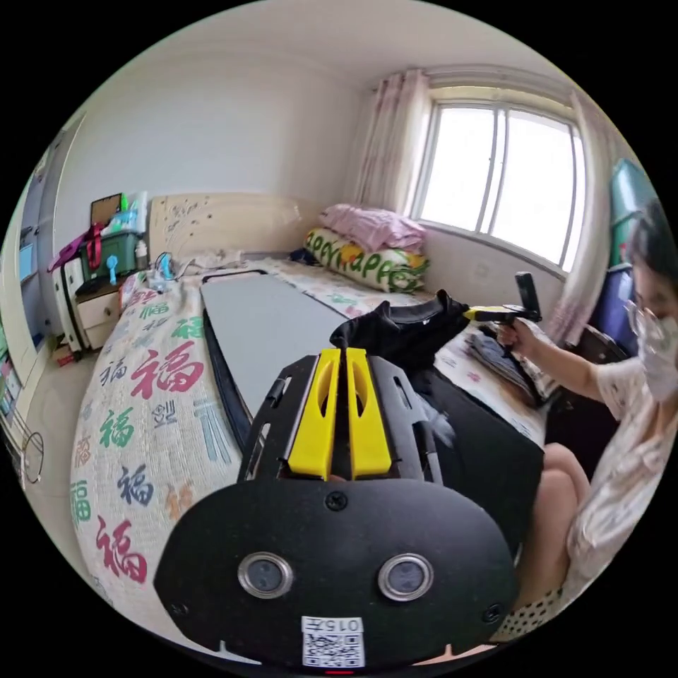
**Between the surface at x=412, y=178 and the surface at x=287, y=335, which is at greater depth? Tell me briefly.**
My answer is the surface at x=412, y=178.

**Which one is deeper in the image, the surface at x=484, y=438 or the surface at x=458, y=378? Tell me briefly.**
The surface at x=458, y=378, I'd say.

**Which is at less depth: the surface at x=364, y=203 or the surface at x=309, y=288? Tell me briefly.**
The surface at x=309, y=288 is the nearer one.

